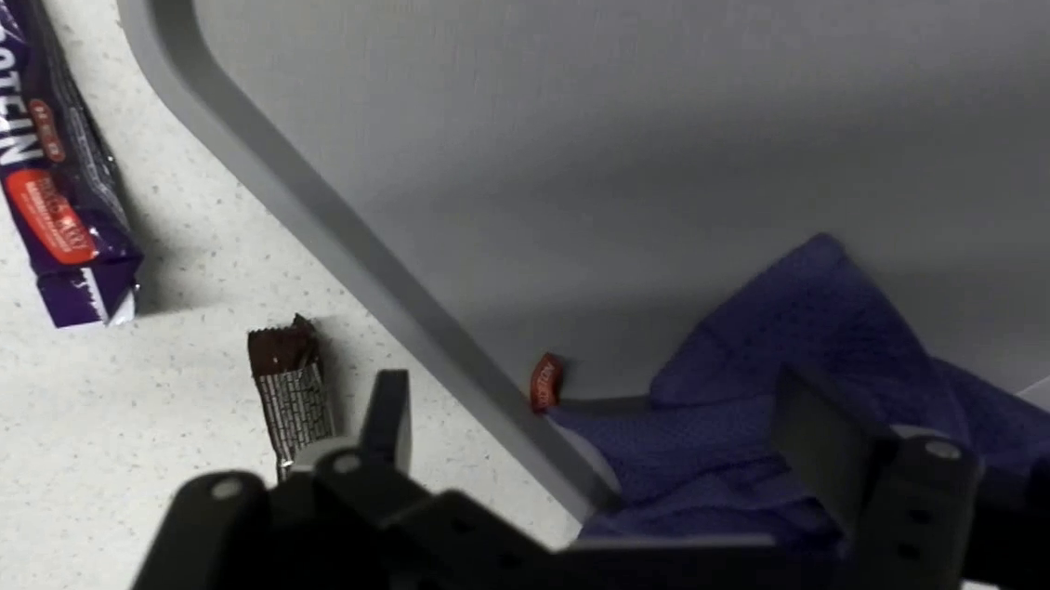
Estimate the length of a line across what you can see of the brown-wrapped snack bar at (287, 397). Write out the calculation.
Real size ≈ 2.7 cm
Endpoints: (262, 404), (325, 388)
Size in the image = √((325 - 262)² + (404 - 388)²) = 65 px
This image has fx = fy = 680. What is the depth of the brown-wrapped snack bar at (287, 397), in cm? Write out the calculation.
Depth = focal length × real size / size in the image = 680 × 2.7 / 65 = 28.2 cm
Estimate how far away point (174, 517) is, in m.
0.099
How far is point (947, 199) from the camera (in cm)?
28.0
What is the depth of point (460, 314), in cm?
29.9
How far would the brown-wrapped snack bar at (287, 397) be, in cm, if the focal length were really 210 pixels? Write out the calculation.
Depth = focal length × real size / size in the image = 210 × 2.7 / 65 = 8.7 cm
